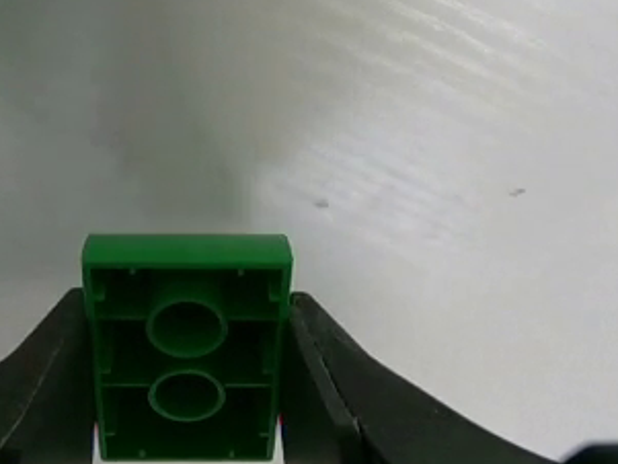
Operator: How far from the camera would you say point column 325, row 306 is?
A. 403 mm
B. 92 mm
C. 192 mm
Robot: C
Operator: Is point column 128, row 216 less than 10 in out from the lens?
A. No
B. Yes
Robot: B
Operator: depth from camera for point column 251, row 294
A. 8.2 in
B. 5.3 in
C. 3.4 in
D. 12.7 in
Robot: B
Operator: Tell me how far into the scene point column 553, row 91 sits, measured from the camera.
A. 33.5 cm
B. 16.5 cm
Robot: B
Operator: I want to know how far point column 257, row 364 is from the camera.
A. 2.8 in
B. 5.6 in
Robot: B
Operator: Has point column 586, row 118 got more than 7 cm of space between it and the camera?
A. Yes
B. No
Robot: A
